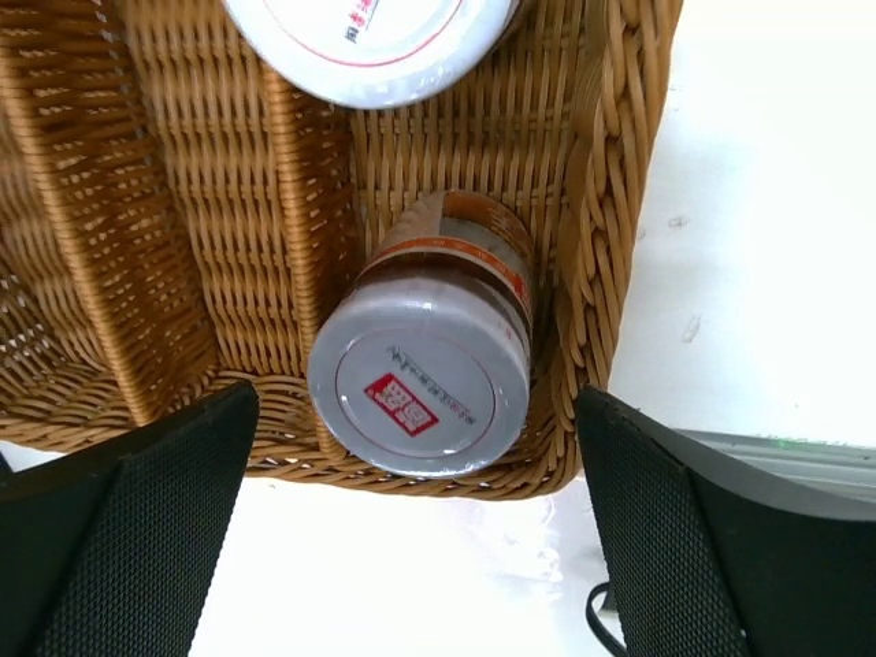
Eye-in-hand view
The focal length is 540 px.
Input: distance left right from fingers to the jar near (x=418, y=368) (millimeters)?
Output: Right by 1 millimetre
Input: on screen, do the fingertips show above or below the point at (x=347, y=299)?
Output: Below
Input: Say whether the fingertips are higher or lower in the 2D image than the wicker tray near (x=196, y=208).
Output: Lower
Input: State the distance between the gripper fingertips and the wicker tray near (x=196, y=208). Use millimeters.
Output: About 153 millimetres
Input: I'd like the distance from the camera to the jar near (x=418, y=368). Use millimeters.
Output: About 140 millimetres
